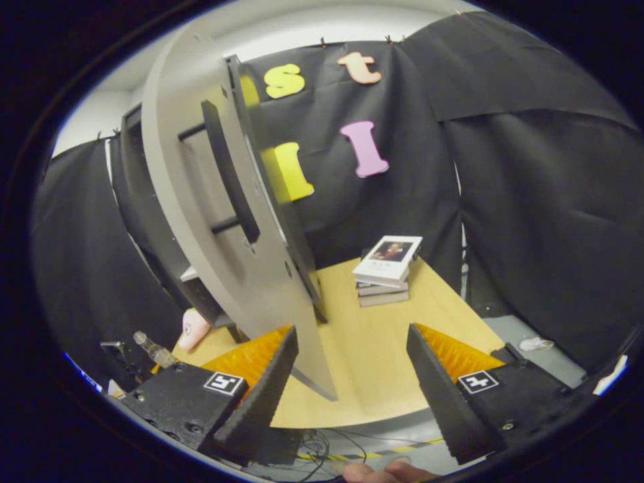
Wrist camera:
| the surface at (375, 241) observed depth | 29.4 in |
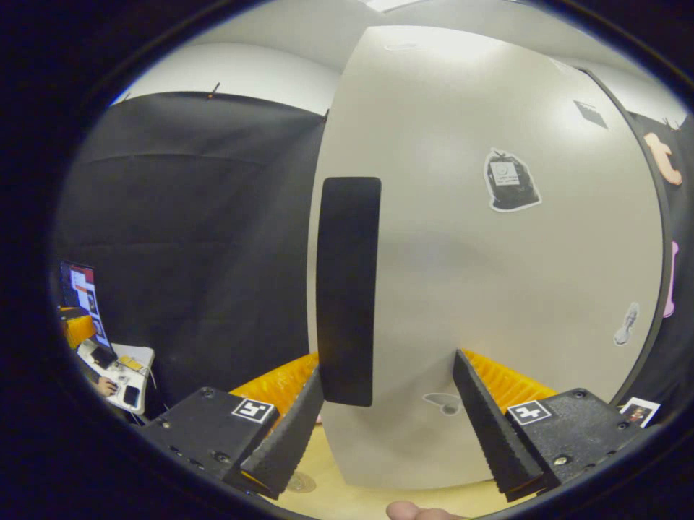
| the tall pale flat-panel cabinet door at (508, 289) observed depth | 4.8 in |
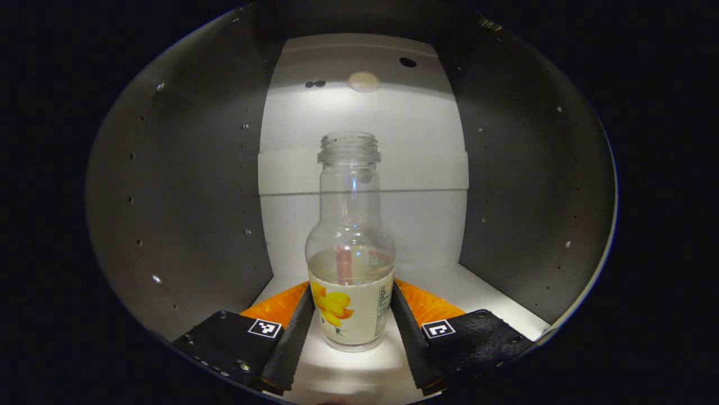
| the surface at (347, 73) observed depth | 9.5 in |
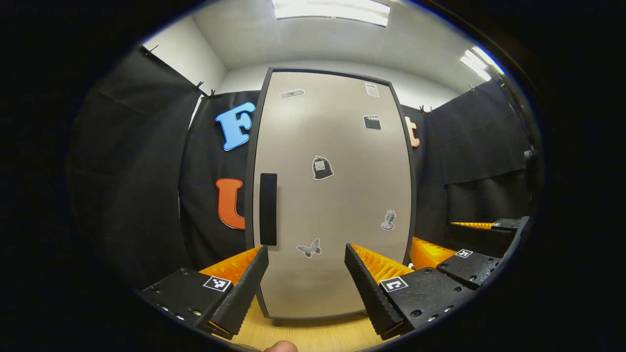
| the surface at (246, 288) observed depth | 2.8 in |
